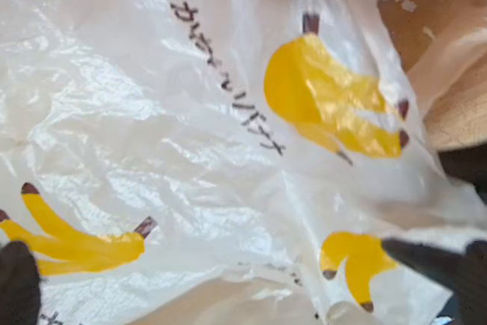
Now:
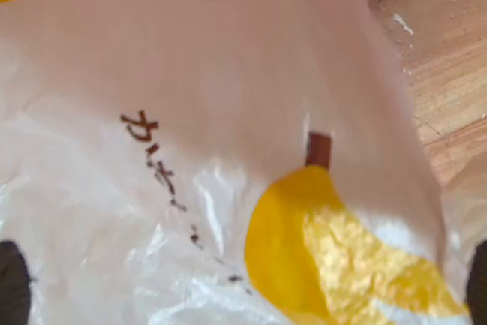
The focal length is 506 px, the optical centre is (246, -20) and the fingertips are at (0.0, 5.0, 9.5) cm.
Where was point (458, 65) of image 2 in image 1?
out of view
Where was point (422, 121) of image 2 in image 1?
[449, 134]
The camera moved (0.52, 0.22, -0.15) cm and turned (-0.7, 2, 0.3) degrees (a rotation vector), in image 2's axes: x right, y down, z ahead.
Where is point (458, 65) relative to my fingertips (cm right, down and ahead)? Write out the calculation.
Match in image 1: out of view, so can't triangulate
Depth ≈ 32.7 cm
Right of the camera ≈ 13.7 cm
Down from the camera ≈ 5.2 cm
Offset = (right, down, depth) - fingertips = (13.7, 5.2, 32.7) - (0.0, 5.0, 9.5) = (13.7, 0.2, 23.2) cm
Between the fingers? no
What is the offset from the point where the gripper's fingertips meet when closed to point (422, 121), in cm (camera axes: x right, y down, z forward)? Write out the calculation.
Match in image 1: (449, 134)
Lens distortion: small
Corrected for the turn = (449, 134) rotated by (0.7, -2, -0.3) degrees = (429, 124)
Disparity in x = 429 - 422 = 7 px, too small to triangulate
Depth ≈ 32.4 cm
Right of the camera ≈ 11.2 cm
Down from the camera ≈ 8.5 cm
Offset = (right, down, depth) - fingertips = (11.2, 8.5, 32.4) - (0.0, 5.0, 9.5) = (11.2, 3.5, 22.9) cm
Between the fingers? no
